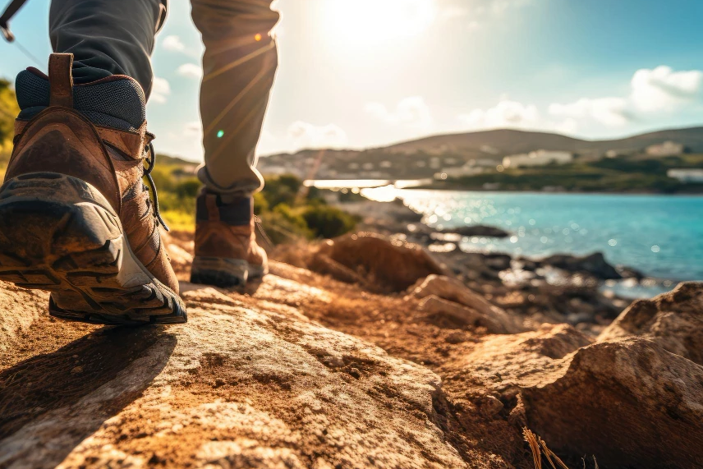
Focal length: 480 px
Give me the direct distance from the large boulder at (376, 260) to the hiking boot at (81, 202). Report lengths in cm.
Approximately 98.1 centimetres.
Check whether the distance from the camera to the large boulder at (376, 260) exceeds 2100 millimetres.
no
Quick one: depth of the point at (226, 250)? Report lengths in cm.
I'd say 60.9 centimetres.
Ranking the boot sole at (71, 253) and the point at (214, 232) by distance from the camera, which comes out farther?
The point at (214, 232) is deeper.
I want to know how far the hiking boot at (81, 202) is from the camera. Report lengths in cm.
The camera is 33.0 centimetres from the hiking boot at (81, 202).
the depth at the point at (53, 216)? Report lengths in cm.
It's about 31.5 centimetres away.
